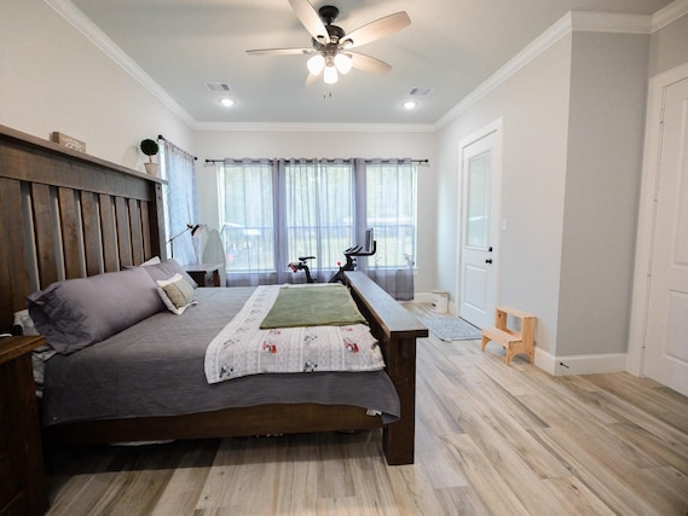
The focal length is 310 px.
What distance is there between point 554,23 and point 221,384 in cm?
330

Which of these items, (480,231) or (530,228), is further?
(480,231)

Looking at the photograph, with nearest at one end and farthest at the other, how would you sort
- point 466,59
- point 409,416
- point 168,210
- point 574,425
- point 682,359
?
1. point 409,416
2. point 574,425
3. point 682,359
4. point 466,59
5. point 168,210

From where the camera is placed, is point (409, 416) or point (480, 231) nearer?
point (409, 416)

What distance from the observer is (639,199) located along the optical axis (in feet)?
8.14

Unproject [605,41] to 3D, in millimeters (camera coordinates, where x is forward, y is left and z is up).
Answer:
(2353, -1923, 1597)

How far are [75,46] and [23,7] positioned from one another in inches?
15.8

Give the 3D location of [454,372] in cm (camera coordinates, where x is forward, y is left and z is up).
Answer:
(262, -91, -96)

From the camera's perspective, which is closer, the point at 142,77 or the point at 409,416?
the point at 409,416

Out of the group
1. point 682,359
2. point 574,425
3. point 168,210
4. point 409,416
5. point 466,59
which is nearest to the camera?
point 409,416

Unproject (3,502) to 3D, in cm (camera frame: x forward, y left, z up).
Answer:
(111, 124, -89)

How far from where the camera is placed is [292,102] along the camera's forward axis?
366 centimetres

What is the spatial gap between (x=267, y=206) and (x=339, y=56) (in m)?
2.59

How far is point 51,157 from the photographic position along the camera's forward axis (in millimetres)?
1781

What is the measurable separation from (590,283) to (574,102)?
1.40 metres

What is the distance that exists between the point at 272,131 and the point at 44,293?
11.8 feet

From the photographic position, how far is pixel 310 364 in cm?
150

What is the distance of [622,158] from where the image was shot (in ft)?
8.05

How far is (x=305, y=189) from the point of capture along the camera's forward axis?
14.8 ft

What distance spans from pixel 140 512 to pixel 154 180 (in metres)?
2.53

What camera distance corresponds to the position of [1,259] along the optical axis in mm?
1415

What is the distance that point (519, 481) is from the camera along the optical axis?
151 cm

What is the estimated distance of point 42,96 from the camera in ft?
6.10
